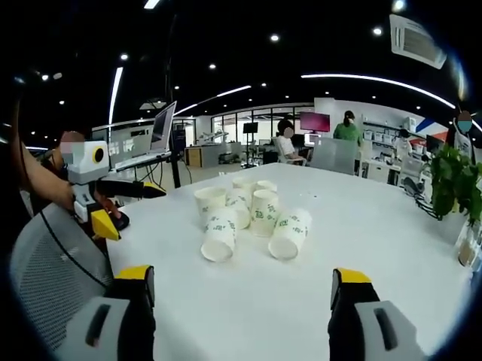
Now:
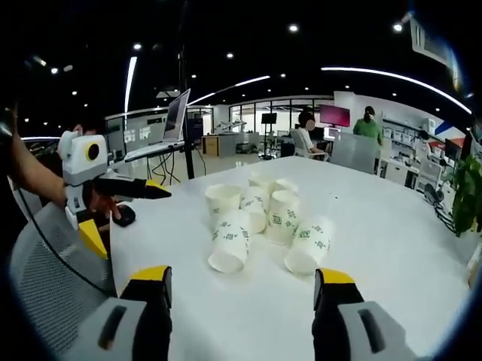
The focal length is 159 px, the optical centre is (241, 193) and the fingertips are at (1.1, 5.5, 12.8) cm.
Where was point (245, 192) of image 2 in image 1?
[230, 193]
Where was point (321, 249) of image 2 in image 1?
[299, 234]
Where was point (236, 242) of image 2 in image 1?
[225, 232]
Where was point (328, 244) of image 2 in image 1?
[306, 230]
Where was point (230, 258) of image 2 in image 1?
[221, 246]
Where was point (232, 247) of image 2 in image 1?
[221, 237]
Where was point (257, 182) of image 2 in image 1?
[241, 184]
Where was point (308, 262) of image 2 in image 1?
[288, 245]
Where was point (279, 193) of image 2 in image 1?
[259, 192]
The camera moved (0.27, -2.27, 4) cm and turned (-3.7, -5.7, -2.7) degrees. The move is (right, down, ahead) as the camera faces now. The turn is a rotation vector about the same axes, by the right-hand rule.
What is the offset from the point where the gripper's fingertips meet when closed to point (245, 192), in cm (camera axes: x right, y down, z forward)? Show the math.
Same point in image 1: (230, 193)
Lens distortion: small
With the camera's turn undone = (230, 193) rotated by (3.7, 5.7, 2.7) degrees = (246, 183)
Parallax in y = 183 − 192 = -9 px, too small to triangulate
Depth by eye ≈ 34.5 cm
Right of the camera = (x − centre x) × depth / focal length = (245 − 241) × 34.5 / 159 = 0.9 cm
Down from the camera = (y − centre y) × depth / focal length = (192 − 193) × 34.5 / 159 = -0.2 cm
Offset = (right, down, depth) − fingertips = (0.9, -0.2, 34.5) − (1.1, 5.5, 12.8) = (-0.2, -5.7, 21.7) cm
Between the fingers? no
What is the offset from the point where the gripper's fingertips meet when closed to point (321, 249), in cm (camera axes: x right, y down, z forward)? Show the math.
Same point in image 1: (299, 234)
Lens distortion: too large to triangulate
Depth by eye ≈ 19.3 cm
Right of the camera ≈ 11.2 cm
Down from the camera ≈ 7.8 cm
Offset = (right, down, depth) − fingertips = (11.2, 7.8, 19.3) − (1.1, 5.5, 12.8) = (10.1, 2.3, 6.5) cm
Between the fingers? no
